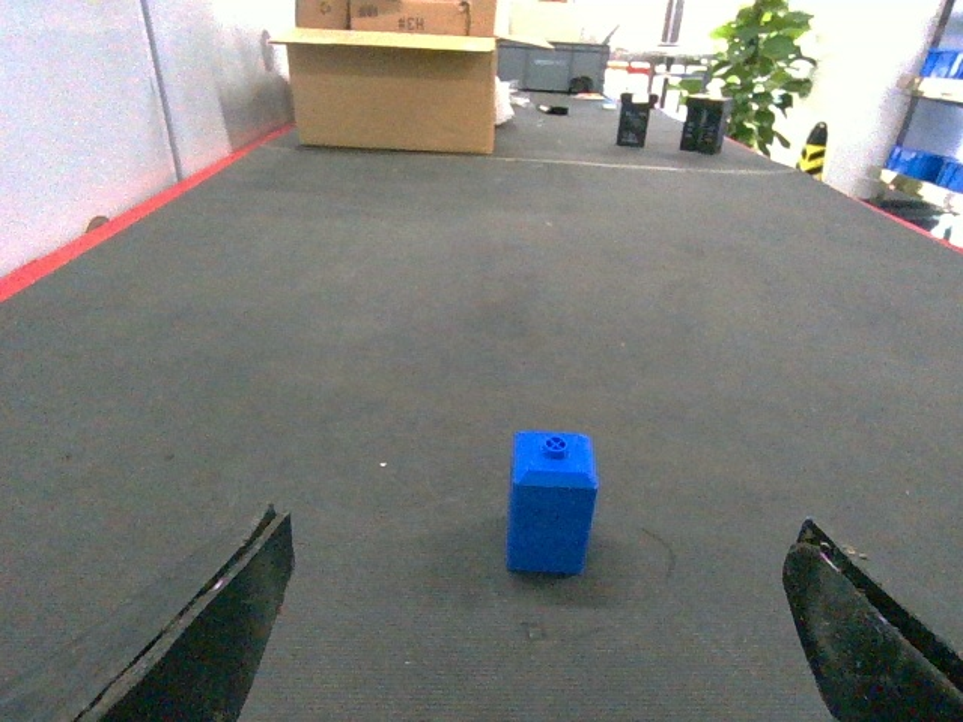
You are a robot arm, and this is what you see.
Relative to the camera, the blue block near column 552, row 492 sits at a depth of 32 cm.
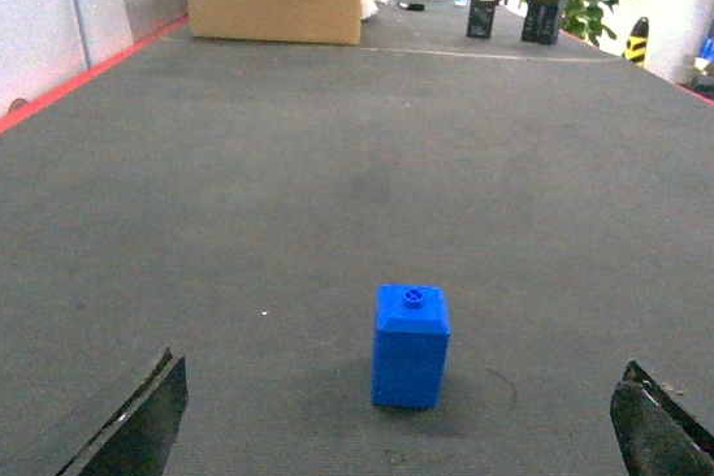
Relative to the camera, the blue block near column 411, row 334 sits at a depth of 32 cm.
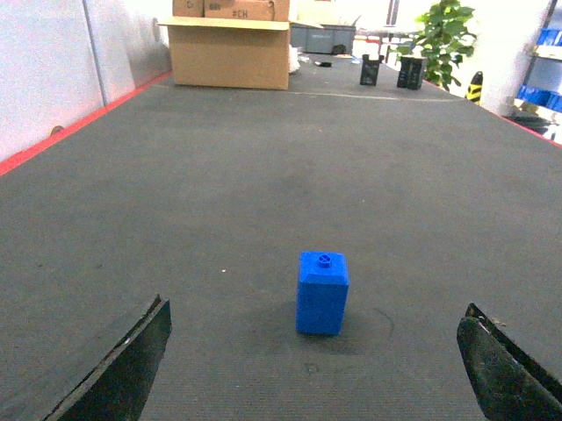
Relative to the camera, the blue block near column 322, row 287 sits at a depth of 32 cm.
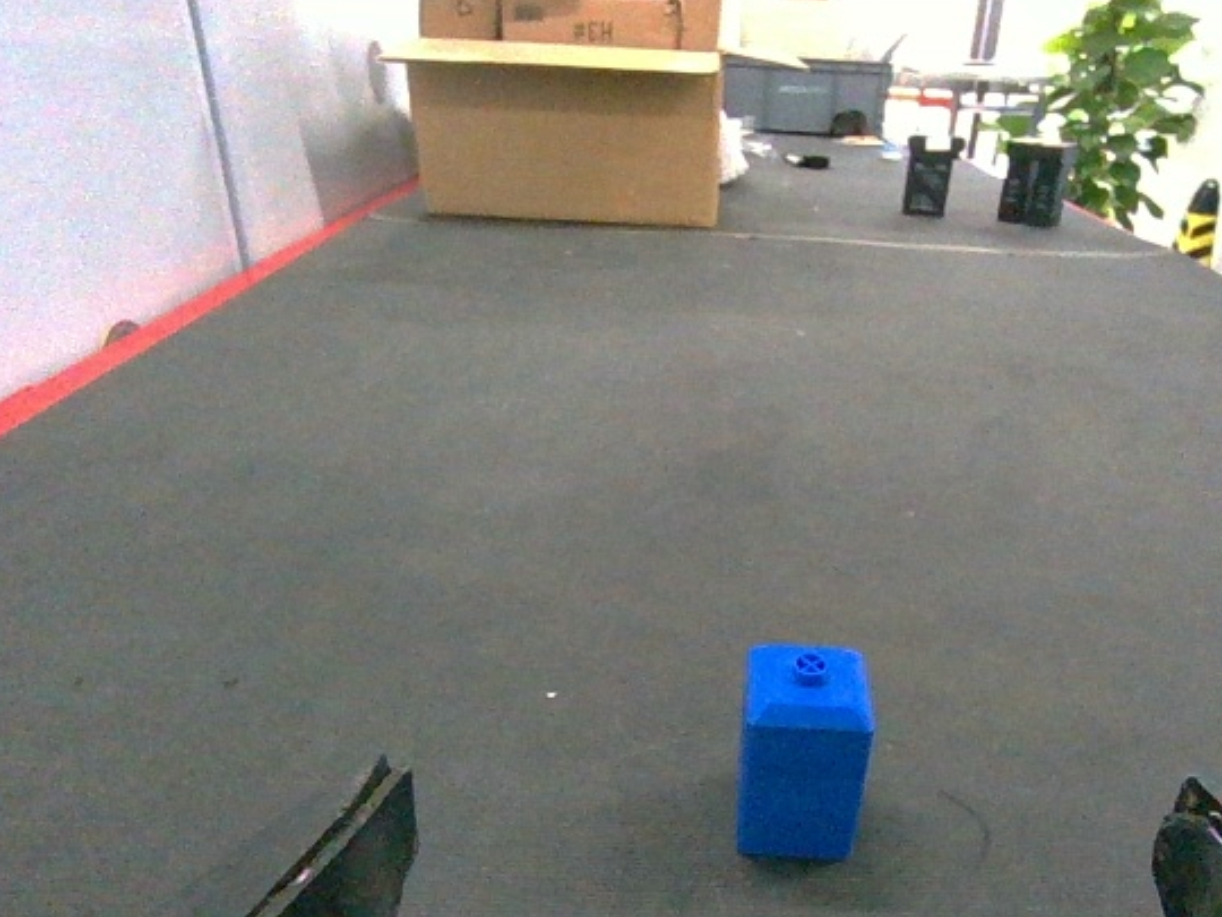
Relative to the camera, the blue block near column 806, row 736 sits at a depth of 32 cm.
